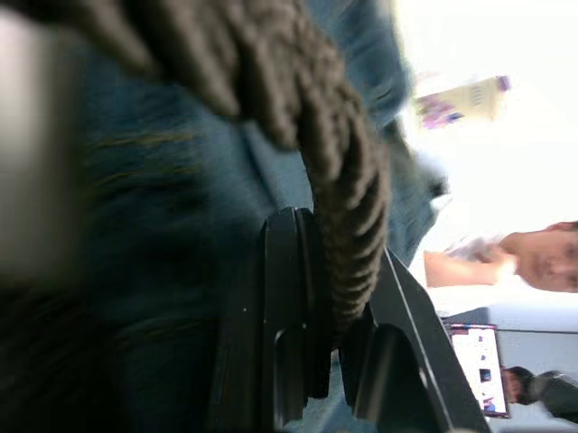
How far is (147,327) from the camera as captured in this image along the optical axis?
73 mm

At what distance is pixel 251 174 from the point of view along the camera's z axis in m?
0.10

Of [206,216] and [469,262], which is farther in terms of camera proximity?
[469,262]

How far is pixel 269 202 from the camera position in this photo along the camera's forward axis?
0.11m

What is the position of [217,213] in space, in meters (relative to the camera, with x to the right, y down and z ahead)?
(-0.017, 0.000, 0.088)

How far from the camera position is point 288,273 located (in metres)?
0.06

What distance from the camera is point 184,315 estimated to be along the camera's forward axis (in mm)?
77

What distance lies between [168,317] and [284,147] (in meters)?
0.05

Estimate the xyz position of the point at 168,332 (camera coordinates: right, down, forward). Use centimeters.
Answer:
(-2.5, 2.5, 7.4)

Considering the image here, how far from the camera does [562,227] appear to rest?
0.88m

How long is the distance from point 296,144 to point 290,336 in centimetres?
3.0

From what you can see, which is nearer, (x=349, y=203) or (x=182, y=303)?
(x=349, y=203)

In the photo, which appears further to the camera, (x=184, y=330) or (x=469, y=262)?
(x=469, y=262)

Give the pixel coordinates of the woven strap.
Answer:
[351, 181]

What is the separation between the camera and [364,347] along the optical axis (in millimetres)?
60

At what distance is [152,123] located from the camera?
0.266 feet

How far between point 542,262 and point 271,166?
994mm
